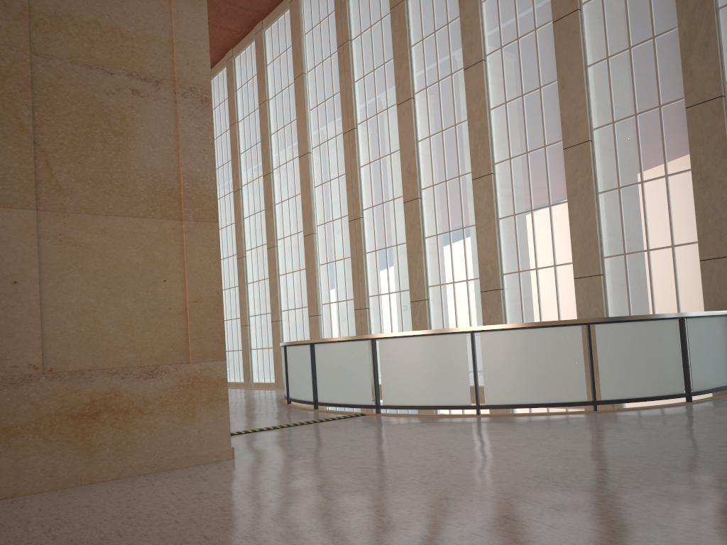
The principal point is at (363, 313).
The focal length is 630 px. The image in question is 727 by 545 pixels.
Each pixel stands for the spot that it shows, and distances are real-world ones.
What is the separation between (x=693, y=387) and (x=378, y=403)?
6341mm

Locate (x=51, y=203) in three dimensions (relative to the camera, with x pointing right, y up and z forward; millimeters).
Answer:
(-4013, 1420, 8080)

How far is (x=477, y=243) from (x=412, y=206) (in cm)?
333

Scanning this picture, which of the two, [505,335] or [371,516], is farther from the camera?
[505,335]

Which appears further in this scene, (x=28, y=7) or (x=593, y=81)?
(x=593, y=81)

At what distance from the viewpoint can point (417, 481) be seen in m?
6.95

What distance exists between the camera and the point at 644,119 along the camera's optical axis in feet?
49.9

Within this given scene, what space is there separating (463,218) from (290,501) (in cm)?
1501

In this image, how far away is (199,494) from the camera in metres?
6.99

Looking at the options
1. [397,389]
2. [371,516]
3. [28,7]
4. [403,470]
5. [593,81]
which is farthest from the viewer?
[593,81]

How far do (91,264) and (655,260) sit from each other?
41.4 feet

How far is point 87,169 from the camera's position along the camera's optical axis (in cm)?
839

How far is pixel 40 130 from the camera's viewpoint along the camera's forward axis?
8.08 metres

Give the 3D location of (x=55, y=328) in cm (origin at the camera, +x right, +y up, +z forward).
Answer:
(-392, -18, 799)

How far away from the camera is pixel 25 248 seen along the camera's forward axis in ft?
25.7

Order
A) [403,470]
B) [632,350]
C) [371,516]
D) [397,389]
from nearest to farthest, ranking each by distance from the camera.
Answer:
[371,516], [403,470], [632,350], [397,389]

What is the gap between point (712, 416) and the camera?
10269 mm

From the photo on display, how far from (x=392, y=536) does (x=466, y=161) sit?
1654cm

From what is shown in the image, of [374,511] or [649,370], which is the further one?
[649,370]

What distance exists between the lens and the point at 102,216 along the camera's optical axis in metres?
8.45

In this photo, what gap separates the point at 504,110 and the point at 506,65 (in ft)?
4.24

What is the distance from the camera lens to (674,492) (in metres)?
5.78

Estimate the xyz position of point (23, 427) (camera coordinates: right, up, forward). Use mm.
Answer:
(-4150, -1389, 7658)
